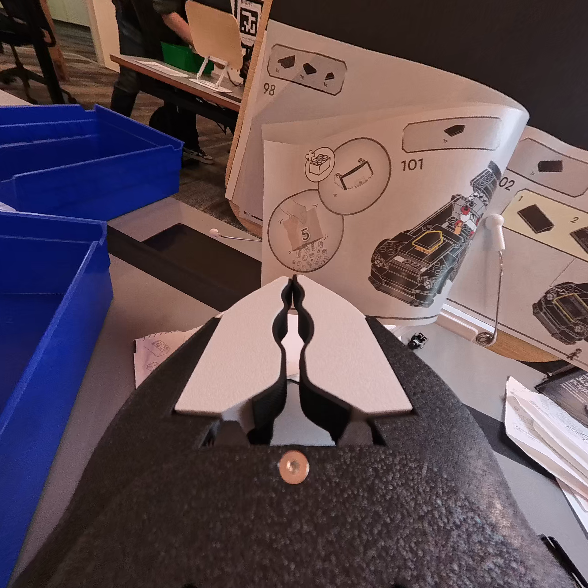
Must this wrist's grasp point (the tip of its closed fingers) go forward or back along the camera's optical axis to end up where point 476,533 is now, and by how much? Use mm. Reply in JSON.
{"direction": "back", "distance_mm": 103}

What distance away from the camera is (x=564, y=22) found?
13.9cm

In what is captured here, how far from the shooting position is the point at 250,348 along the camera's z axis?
3.23 inches

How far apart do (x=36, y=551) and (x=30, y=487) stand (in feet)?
0.14

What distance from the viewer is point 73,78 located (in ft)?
10.50

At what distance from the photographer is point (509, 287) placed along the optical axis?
18.8 cm

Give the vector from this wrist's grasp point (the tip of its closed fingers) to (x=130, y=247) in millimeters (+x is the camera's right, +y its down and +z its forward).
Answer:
(-257, -65, 243)

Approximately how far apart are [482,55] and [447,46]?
22mm

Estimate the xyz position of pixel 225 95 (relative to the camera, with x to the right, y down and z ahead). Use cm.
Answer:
(-40.6, -117.7, 146.2)

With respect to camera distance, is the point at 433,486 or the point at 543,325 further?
the point at 543,325

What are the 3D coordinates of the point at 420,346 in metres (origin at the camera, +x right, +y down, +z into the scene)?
(0.196, 0.082, 0.382)

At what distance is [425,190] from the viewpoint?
0.14 metres

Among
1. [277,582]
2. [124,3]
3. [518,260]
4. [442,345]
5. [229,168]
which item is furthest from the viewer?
[124,3]

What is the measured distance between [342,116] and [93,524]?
0.21 metres

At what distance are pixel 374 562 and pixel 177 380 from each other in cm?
5.9

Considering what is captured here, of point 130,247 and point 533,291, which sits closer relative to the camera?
point 533,291

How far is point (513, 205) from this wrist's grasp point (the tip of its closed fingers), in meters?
0.17

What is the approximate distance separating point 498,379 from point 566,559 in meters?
0.22

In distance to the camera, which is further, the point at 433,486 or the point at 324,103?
the point at 324,103

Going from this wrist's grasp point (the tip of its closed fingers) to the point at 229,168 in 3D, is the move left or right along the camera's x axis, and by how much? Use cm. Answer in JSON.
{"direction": "left", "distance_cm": 6.0}

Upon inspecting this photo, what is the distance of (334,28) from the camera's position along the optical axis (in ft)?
0.55

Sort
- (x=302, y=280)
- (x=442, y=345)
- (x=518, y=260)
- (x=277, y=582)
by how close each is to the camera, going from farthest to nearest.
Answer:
(x=442, y=345) → (x=518, y=260) → (x=302, y=280) → (x=277, y=582)

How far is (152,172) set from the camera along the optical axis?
1.448 feet

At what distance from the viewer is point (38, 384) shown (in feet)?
0.53

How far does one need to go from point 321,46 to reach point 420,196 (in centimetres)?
11.4

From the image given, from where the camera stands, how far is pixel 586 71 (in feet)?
0.47

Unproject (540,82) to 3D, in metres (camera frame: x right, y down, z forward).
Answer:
(0.149, -0.128, 0.149)
